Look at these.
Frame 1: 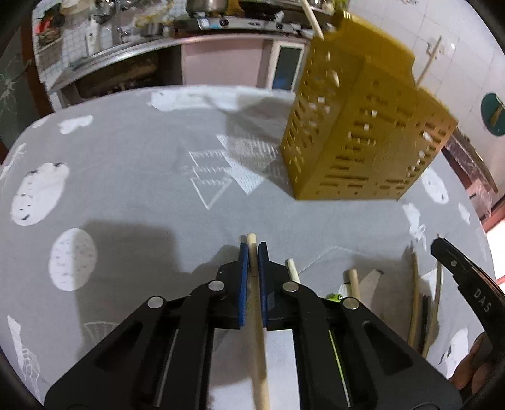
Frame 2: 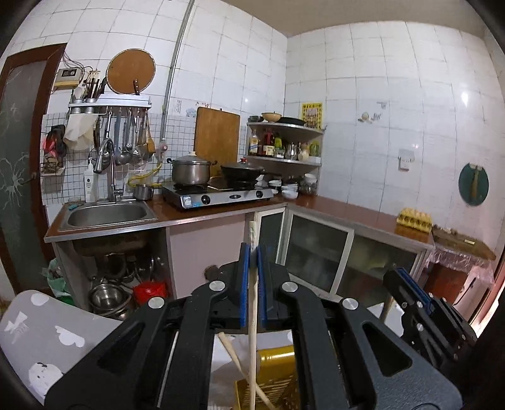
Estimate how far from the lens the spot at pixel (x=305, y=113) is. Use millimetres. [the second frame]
Looks like 1882 mm.

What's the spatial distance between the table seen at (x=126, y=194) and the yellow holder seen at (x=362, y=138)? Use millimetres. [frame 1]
Best guess: 193 mm.

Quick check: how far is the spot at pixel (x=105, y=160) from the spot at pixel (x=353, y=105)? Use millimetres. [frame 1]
227 mm

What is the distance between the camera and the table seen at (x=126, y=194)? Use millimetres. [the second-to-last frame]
About 145 mm from the camera.

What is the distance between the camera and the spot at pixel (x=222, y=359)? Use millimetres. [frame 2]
The spot at pixel (x=222, y=359) sits about 240 mm away.

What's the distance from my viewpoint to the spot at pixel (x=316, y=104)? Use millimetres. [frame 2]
It's roughly 1780 mm from the lens.

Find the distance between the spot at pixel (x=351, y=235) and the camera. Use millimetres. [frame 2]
1108 mm, roughly.

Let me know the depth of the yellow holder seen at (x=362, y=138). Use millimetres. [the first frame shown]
Maybe 116 mm.

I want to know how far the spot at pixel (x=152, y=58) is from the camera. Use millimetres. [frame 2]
It's 989 mm away.

